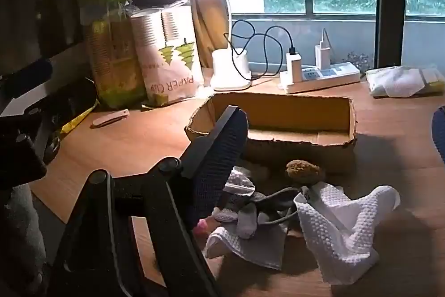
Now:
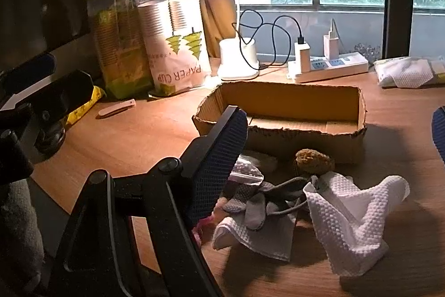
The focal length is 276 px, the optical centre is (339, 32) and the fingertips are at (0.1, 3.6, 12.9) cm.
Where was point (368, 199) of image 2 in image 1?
[358, 209]
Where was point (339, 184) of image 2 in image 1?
[330, 194]
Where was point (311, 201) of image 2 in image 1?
[301, 211]
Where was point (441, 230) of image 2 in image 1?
[433, 238]
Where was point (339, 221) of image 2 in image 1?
[329, 231]
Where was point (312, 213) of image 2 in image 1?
[303, 223]
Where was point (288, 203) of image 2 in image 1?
[280, 213]
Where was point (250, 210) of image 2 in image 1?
[242, 220]
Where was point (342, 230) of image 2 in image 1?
[332, 240]
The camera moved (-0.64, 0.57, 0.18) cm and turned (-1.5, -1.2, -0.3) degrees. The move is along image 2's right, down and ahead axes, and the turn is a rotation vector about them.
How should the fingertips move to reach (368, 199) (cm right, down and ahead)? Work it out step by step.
In image 1: (358, 209)
Lens distortion: too large to triangulate
Estimated depth ≈ 26.2 cm
Right of the camera ≈ 3.2 cm
Down from the camera ≈ 18.4 cm
Offset = (right, down, depth) − fingertips = (3.2, 18.4, 26.2) − (0.1, 3.6, 12.9) = (3.1, 14.8, 13.3) cm
Between the fingers? no
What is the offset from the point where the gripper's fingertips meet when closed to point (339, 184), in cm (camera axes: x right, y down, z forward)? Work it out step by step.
In image 1: (330, 194)
Lens distortion: too large to triangulate
Estimated depth ≈ 30.1 cm
Right of the camera ≈ 0.1 cm
Down from the camera ≈ 18.6 cm
Offset = (right, down, depth) − fingertips = (0.1, 18.6, 30.1) − (0.1, 3.6, 12.9) = (0.0, 15.0, 17.2) cm
Between the fingers? no
